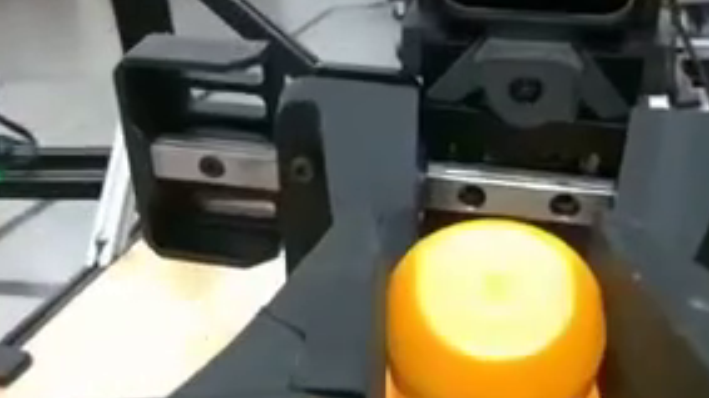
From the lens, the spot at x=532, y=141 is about 7in away.
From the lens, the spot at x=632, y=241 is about 4in away.
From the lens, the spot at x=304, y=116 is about 6in away.
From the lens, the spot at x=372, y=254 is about 4in away.
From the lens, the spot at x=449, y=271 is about 4in away.
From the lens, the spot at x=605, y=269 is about 4in away.
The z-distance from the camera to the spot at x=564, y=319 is 4in.
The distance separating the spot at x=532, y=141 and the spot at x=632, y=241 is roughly 3in.
